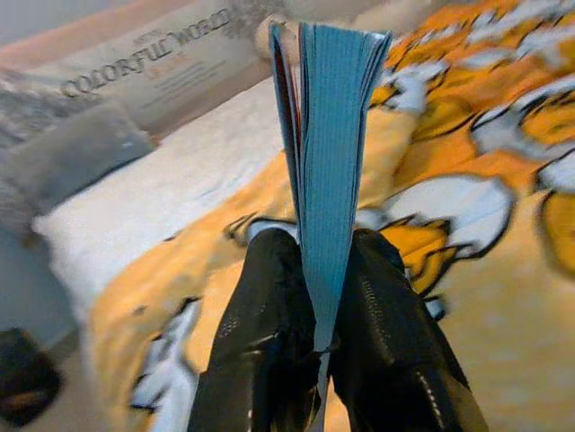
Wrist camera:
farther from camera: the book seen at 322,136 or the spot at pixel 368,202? Probably the spot at pixel 368,202.
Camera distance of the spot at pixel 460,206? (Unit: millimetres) The depth is 345 mm.
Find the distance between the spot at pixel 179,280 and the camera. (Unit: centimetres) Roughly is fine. Around 40 cm.
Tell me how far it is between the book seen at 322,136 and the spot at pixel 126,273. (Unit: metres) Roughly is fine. 0.54 m or so.
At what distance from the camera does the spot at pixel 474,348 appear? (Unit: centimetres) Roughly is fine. About 23 cm from the camera.
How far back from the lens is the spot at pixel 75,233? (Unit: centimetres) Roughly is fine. The spot at pixel 75,233 sits about 90 cm away.
